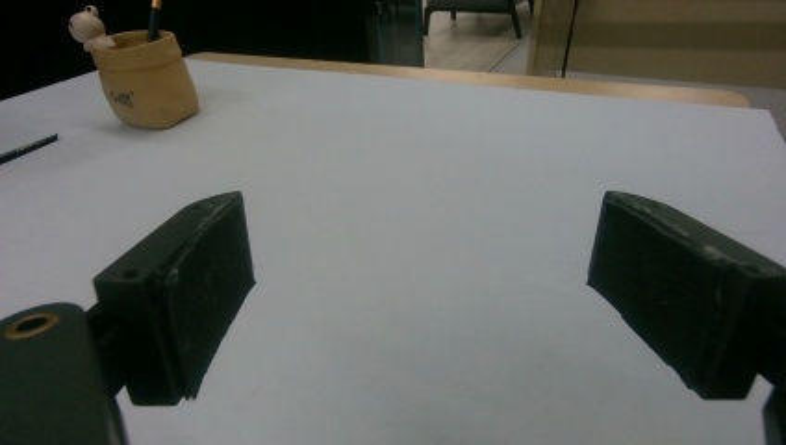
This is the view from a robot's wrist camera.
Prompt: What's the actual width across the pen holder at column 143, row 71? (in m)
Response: Probably around 0.078m.

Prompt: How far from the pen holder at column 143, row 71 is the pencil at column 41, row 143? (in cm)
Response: approx 12.9cm

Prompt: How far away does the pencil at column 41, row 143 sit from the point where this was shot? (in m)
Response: It's roughly 0.383m from the lens.

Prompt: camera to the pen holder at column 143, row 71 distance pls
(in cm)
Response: That's 36.1cm.

